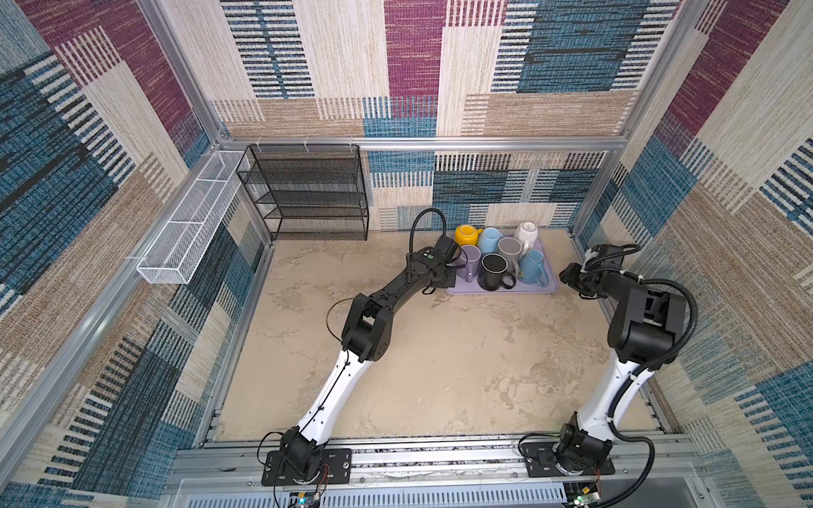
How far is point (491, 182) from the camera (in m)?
1.113
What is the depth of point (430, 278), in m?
0.801
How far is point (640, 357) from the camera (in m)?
0.581
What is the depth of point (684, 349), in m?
0.782
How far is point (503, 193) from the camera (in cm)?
114.8
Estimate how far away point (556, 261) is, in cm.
113.1
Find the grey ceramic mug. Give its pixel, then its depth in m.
(511, 247), 1.039 m
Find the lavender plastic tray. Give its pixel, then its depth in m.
(460, 286), 1.079 m
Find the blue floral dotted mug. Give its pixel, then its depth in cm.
(532, 271), 103.1 cm
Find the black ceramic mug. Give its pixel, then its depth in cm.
(492, 271), 98.8 cm
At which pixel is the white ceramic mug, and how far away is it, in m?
(528, 230), 1.089 m
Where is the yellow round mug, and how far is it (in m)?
(464, 234), 1.096 m
